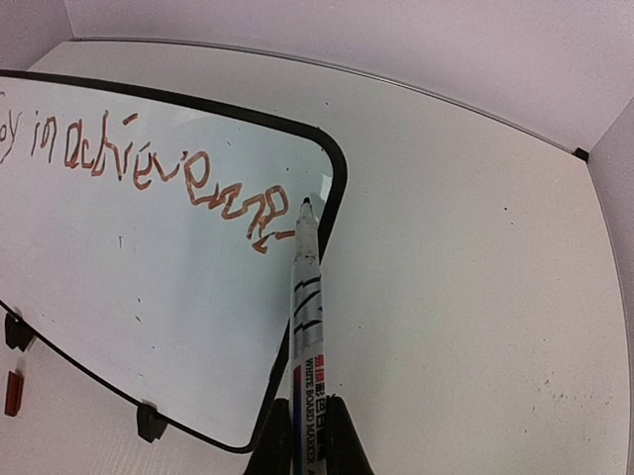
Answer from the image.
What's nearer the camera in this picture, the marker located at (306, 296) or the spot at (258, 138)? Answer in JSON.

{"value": "marker located at (306, 296)"}

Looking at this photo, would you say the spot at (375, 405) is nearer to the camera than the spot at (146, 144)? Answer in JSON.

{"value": false}

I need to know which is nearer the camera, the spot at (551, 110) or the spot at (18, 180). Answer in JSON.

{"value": "spot at (18, 180)"}

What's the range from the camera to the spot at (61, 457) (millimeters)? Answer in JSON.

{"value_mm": 192}

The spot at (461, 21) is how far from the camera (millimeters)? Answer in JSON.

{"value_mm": 406}

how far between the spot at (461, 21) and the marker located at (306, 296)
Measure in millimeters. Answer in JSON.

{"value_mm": 512}

